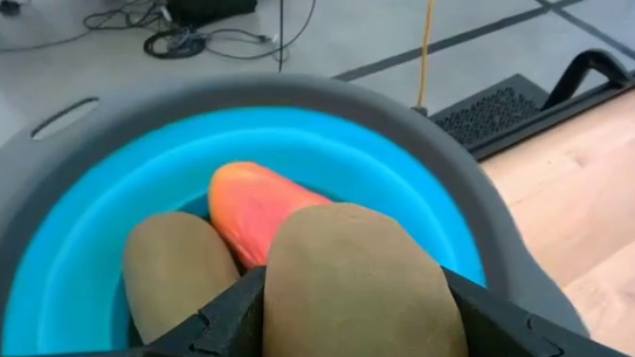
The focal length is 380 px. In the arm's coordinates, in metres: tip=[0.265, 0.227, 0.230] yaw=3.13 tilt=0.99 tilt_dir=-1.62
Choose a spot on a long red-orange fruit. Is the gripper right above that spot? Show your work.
Long red-orange fruit: at (255, 197)
Spot straight below the gripper: (351, 279)
Offset right in the picture ≈ -0.037 m
Offset up in the picture ≈ 0.062 m
Picture right, in the arm's axes = (cos(yaw), sin(yaw)) = (cos(3.13), sin(3.13)) = (-1.000, 0.012)
Picture up, in the arm's axes = (-sin(yaw), cos(yaw)) = (-0.012, -1.000)
Move = offset right × picture right + offset up × picture up = -0.037 × (-1.000, 0.012) + 0.062 × (-0.012, -1.000) = (0.036, -0.062) m
Target = tip + move = (0.265, 0.227) + (0.036, -0.062) = (0.301, 0.165) m
Distance to move = √(0.036² + (-0.062)²) = 0.072 m
Lined up (within 0.02 m)? 0.072 ≥ 0.02, so no
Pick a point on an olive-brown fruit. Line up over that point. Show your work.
Olive-brown fruit: at (366, 344)
Spot straight below the gripper: (351, 279)
Offset right in the picture ≈ -0.002 m
Offset up in the picture ≈ -0.027 m
Picture right, in the arm's axes = (cos(yaw), sin(yaw)) = (cos(3.13), sin(3.13)) = (-1.000, 0.012)
Picture up, in the arm's axes = (-sin(yaw), cos(yaw)) = (-0.012, -1.000)
Move = offset right × picture right + offset up × picture up = -0.002 × (-1.000, 0.012) + (-0.027) × (-0.012, -1.000) = (0.002, 0.027) m
Target = tip + move = (0.265, 0.227) + (0.002, 0.027) = (0.267, 0.254) m
Distance to move = √(0.002² + 0.027²) = 0.027 m
Lined up to begin with (within 0.02 m)? 0.027 ≥ 0.02, so no
